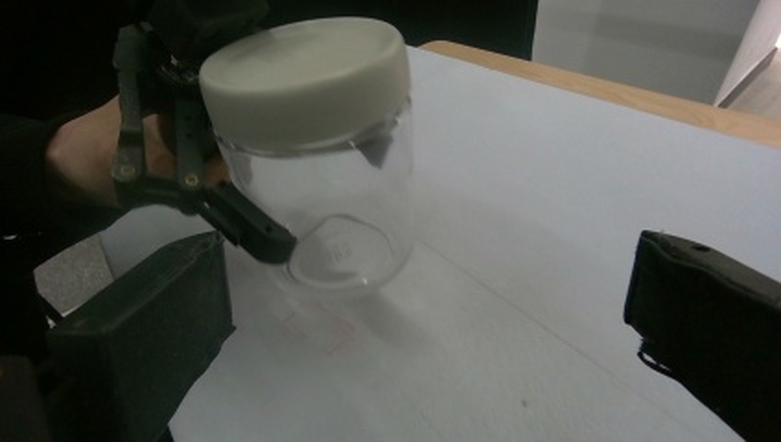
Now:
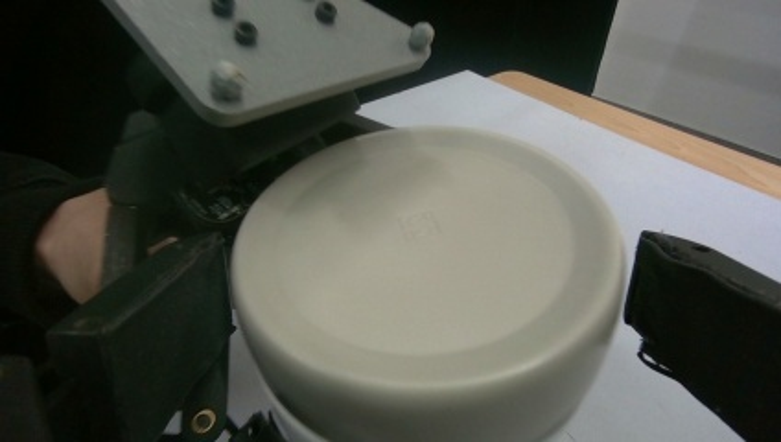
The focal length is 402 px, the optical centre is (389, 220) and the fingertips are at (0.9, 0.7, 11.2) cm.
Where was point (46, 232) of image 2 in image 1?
[53, 145]
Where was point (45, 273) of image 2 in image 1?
[55, 173]
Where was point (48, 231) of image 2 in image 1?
[54, 143]
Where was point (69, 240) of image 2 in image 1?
[74, 142]
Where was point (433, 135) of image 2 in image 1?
[321, 24]
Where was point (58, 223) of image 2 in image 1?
[61, 137]
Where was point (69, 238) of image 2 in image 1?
[74, 141]
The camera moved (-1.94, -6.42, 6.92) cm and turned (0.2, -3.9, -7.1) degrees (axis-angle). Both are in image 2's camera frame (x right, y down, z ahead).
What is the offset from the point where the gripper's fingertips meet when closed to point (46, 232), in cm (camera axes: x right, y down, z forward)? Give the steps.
Same point in image 1: (53, 145)
Lens distortion: small
Corrected for the turn = (53, 145) rotated by (-0.2, 3.9, 7.1) degrees = (108, 113)
Parallax in y = 113 − 232 = -119 px
Pixels from centre = 113 − 220 = -107 px
Depth = (focal length × move down − pixels from centre × move ahead) ÷ parallax = (402 × (-6.42) − (-107) × 6.92) ÷ (-119) = (-2580.84 − (-740.44)) ÷ (-119) = -1840.4 ÷ (-119) = 15.5 cm
Right of the camera ≈ -13.4 cm
Down from the camera ≈ 0.5 cm
Offset = (right, down, depth) − fingertips = (-13.4, 0.5, 15.5) − (0.9, 0.7, 11.2) = (-14.3, -0.2, 4.3) cm
If I closed now, would that point be between the fingertips? no
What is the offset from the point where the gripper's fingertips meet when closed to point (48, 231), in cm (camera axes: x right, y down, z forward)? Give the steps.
Same point in image 1: (54, 143)
Lens distortion: small
Corrected for the turn = (54, 143) rotated by (-0.2, 3.9, 7.1) degrees = (109, 111)
Parallax in y = 111 − 231 = -120 px
Pixels from centre = 111 − 220 = -109 px
Depth = (focal length × move down − pixels from centre × move ahead) ÷ parallax = (402 × (-6.42) − (-109) × 6.92) ÷ (-120) = (-2580.84 − (-754.28)) ÷ (-120) = -1826.56 ÷ (-120) = 15.2 cm
Right of the camera ≈ -13.1 cm
Down from the camera ≈ 0.4 cm
Offset = (right, down, depth) − fingertips = (-13.1, 0.4, 15.2) − (0.9, 0.7, 11.2) = (-14.0, -0.3, 4.0) cm
If I closed now, would that point be between the fingertips? no
